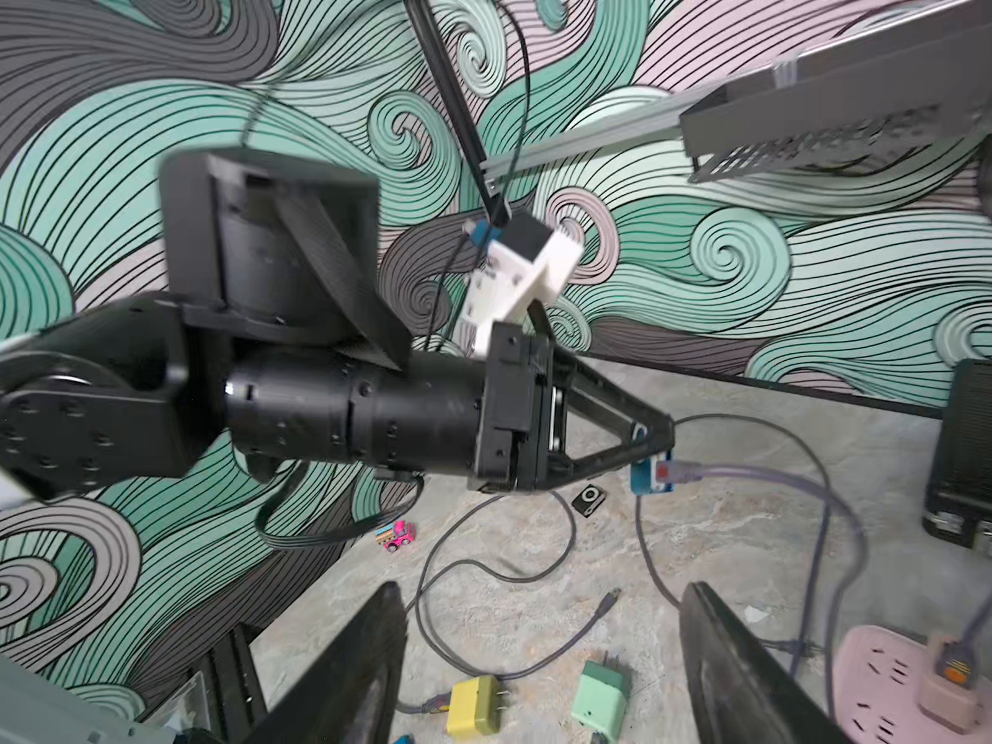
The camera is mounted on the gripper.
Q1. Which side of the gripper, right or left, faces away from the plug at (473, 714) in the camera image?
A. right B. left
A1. A

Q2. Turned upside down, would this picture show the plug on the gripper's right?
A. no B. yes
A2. B

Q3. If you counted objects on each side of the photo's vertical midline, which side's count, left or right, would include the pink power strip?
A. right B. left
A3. A

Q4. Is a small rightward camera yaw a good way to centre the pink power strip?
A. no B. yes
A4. B

